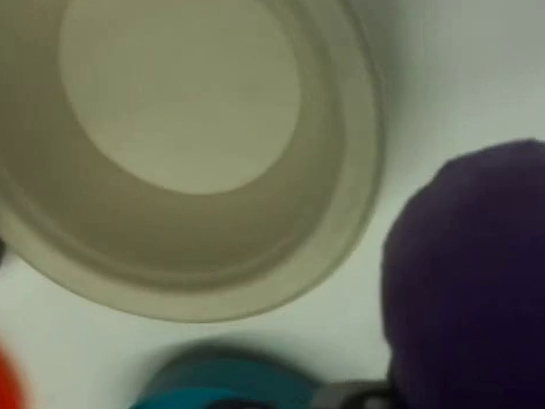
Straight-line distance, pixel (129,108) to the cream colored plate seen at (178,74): 2.5 cm.
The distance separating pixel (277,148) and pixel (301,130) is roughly 1.4 cm.
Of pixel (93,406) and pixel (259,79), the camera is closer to pixel (259,79).
